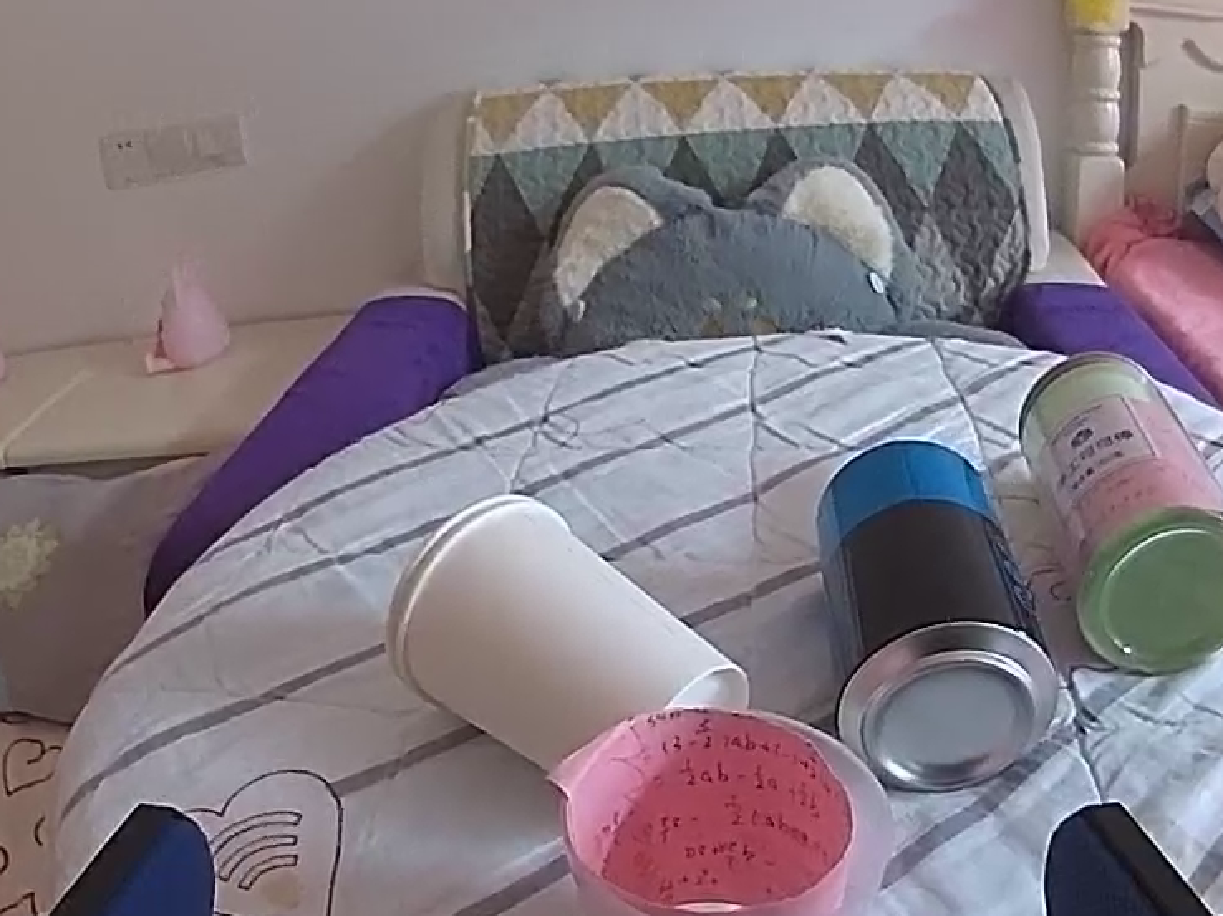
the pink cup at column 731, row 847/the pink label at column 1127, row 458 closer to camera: The pink cup.
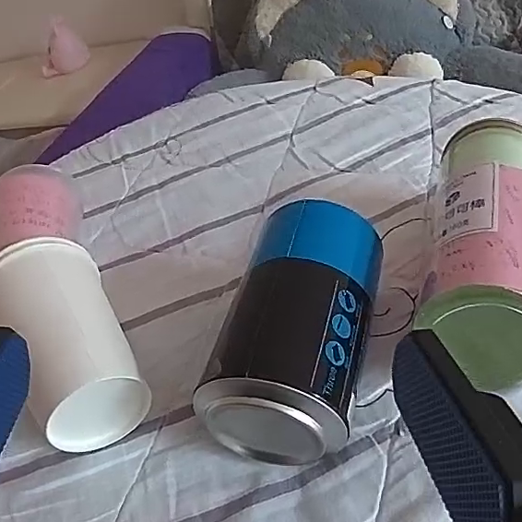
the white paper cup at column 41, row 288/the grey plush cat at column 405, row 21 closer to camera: The white paper cup.
